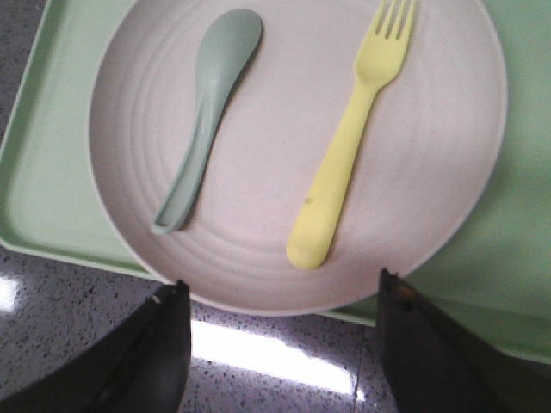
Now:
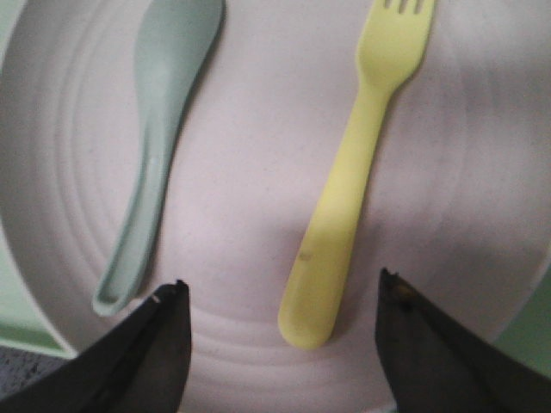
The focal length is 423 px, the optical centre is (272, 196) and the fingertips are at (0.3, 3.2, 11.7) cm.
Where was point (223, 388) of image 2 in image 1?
[242, 292]
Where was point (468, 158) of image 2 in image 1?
[431, 140]
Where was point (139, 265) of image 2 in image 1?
[186, 204]
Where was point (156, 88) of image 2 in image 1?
[210, 80]
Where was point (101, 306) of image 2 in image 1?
[156, 228]
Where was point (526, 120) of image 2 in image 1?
[471, 113]
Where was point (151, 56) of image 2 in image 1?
[209, 57]
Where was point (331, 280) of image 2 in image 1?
[326, 219]
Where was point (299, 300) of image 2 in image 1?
[302, 233]
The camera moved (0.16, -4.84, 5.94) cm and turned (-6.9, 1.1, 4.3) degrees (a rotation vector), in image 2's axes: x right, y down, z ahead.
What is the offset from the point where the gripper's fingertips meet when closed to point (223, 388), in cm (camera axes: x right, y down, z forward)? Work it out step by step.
Match in image 1: (242, 292)
Lens distortion: small
With the camera's turn undone = (242, 292) rotated by (6.9, -1.1, -4.3) degrees = (240, 242)
Parallax in y = 242 − 388 = -146 px
Pixels from centre = 242 − 196 = 46 px
Depth = (focal length × move down − pixels from centre × move ahead) / parallax = (423 × (-4.84) − 46 × 5.94) / (-146) = (-2047.32 − 273.24) / (-146) = -2320.56 / (-146) = 15.9 cm
Right of the camera = (x − centre x) × depth / focal length = (223 − 272) × 15.9 / 423 = -1.8 cm
Down from the camera = (y − centre y) × depth / focal length = (388 − 196) × 15.9 / 423 = 7.2 cm
Offset = (right, down, depth) − fingertips = (-1.8, 7.2, 15.9) − (0.3, 3.2, 11.7) = (-2.1, 4.0, 4.2) cm
Would closing now pinch that exact spot? no
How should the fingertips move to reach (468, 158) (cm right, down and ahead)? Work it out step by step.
Match in image 1: (431, 140)
Lens distortion: small
With the camera's turn undone = (431, 140) rotated by (6.9, -1.1, -4.3) degrees = (419, 76)
Parallax in y = 76 − 158 = -82 px
Pixels from centre = 76 − 196 = -120 px
Depth = (focal length × move down − pixels from centre × move ahead) / parallax = (423 × (-4.84) − (-120) × 5.94) / (-82) = (-2047.32 − (-712.8)) / (-82) = -1334.52 / (-82) = 16.3 cm
Right of the camera = (x − centre x) × depth / focal length = (468 − 272) × 16.3 / 423 = 7.6 cm
Down from the camera = (y − centre y) × depth / focal length = (158 − 196) × 16.3 / 423 = -1.5 cm
Offset = (right, down, depth) − fingertips = (7.6, -1.5, 16.3) − (0.3, 3.2, 11.7) = (7.3, -4.7, 4.6) cm
Would closing now pinch that exact spot? no
